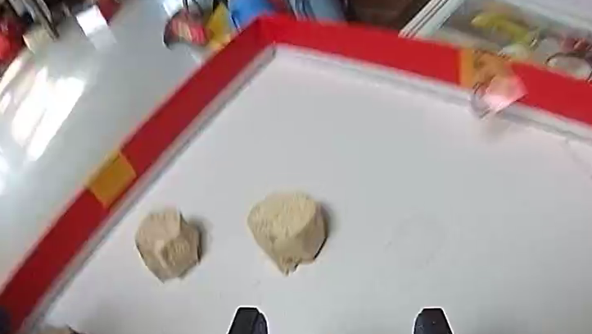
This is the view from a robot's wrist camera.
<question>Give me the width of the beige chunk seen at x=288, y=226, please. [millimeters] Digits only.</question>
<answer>28</answer>
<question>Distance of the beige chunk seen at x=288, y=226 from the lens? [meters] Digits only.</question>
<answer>0.189</answer>
